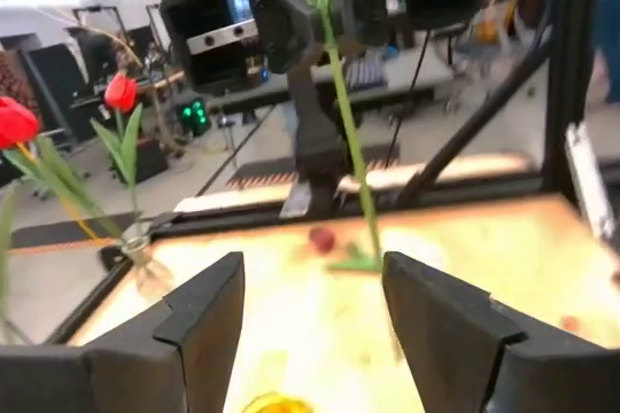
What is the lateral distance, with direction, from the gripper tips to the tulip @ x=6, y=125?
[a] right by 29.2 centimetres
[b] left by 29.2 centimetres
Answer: b
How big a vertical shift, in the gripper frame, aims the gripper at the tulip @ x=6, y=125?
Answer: Up by 0.8 centimetres.
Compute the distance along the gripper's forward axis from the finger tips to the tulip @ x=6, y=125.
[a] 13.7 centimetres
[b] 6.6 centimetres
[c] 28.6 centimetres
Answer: c
